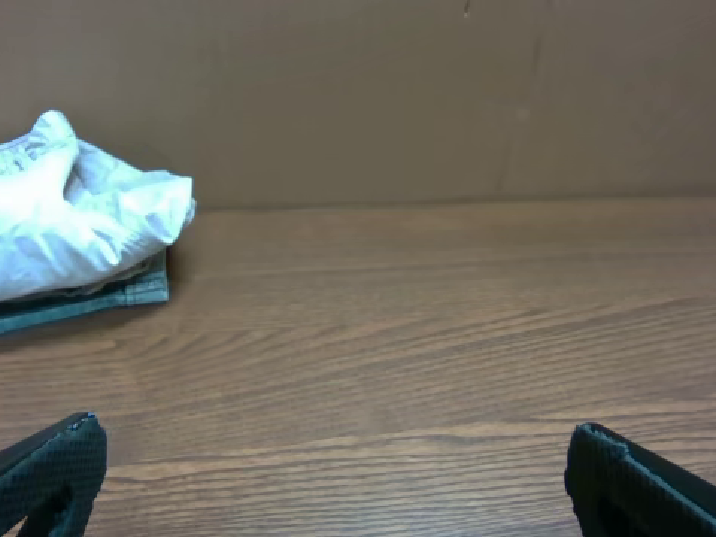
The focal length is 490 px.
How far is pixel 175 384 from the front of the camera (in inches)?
13.42

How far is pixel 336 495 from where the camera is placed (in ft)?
0.898

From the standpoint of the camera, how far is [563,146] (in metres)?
0.662

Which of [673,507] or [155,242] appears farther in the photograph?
[155,242]

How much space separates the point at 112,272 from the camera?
36.1 cm

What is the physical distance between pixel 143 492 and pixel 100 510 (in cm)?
2.3

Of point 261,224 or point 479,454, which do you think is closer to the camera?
point 479,454

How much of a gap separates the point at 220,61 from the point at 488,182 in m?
0.376

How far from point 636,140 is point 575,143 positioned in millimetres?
96

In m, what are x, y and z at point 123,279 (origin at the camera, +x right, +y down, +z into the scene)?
(-0.199, 0.009, 0.403)

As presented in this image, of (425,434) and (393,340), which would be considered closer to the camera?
(425,434)

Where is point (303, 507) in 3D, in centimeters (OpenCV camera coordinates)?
(-3.0, 13.2, 26.5)

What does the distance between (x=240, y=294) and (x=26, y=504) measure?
1.240 ft

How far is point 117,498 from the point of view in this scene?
261 mm

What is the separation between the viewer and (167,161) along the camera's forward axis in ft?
1.835

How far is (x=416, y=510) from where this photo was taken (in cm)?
26.9

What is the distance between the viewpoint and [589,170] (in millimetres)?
696

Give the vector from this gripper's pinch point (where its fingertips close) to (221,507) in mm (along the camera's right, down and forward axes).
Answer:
(-71, 97, 166)

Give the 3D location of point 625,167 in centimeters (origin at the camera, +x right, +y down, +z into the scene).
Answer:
(38.4, -14.5, 70.7)

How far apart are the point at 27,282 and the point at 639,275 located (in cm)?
56.7

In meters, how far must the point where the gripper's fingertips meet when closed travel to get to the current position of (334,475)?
0.210

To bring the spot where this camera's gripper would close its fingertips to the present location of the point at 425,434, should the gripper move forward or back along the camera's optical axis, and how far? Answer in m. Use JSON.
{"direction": "forward", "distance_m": 0.221}

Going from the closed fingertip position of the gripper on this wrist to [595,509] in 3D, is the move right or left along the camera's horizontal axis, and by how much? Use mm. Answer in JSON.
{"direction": "right", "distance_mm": 47}

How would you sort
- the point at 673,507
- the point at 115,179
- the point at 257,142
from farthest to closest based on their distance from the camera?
the point at 257,142 → the point at 115,179 → the point at 673,507

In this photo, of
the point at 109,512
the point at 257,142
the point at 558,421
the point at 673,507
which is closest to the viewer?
the point at 673,507

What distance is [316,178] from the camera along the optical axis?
609mm

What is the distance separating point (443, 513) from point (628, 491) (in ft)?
0.708
